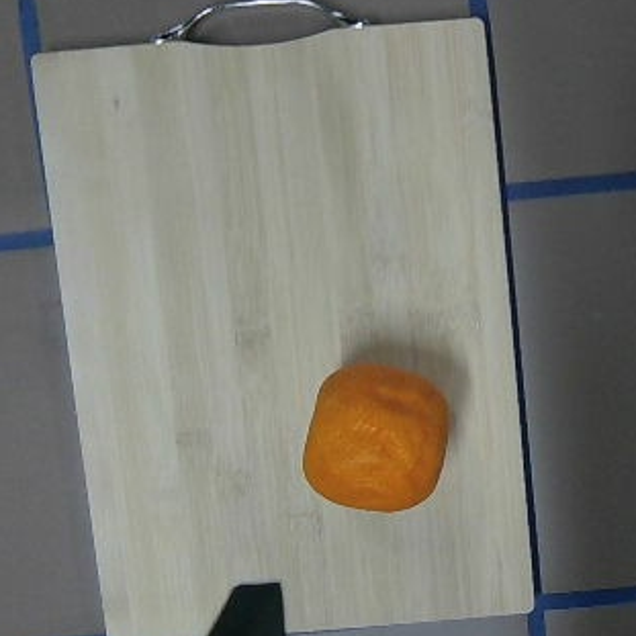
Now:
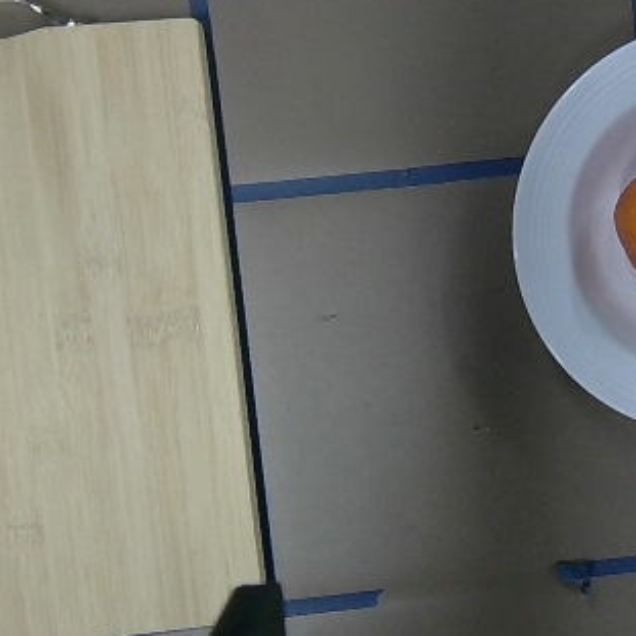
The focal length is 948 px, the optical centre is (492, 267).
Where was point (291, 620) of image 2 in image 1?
[551, 613]
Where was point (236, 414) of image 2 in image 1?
[510, 410]
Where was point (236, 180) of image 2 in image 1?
[512, 179]
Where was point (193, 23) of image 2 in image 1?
[478, 23]
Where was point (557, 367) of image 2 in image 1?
out of view
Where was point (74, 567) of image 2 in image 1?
[351, 556]
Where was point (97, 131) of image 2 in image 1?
[383, 130]
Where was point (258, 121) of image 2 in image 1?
[537, 120]
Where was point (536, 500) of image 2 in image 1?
out of view
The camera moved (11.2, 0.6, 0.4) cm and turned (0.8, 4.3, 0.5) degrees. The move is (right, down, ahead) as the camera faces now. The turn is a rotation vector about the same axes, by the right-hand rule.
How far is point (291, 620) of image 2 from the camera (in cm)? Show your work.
Same point in image 1: (551, 613)
Lens distortion: small
Without the rotation = (551, 613) rotated by (-0.8, -4.3, -0.5) degrees = (483, 627)
Parallax in x = 483 − 291 = 192 px
Pixels from centre = 483 − 492 = -9 px
Depth = (focal length × move right − pixels from centre × move ahead) / parallax = (948 × 11.2 − (-9) × 0.4) / 192 = (10617.6 − (-3.6)) / 192 = 10621.2 / 192 = 55.3 cm
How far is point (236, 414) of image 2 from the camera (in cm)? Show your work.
Same point in image 1: (510, 410)
Lens distortion: small
Without the rotation = (510, 410) rotated by (-0.8, -4.3, -0.5) degrees = (440, 424)
Parallax in x = 440 − 236 = 204 px
Pixels from centre = 440 − 492 = -52 px
Depth = (focal length × move right − pixels from centre × move ahead) / parallax = (948 × 11.2 − (-52) × 0.4) / 204 = (10617.6 − (-20.8)) / 204 = 10638.4 / 204 = 52.1 cm
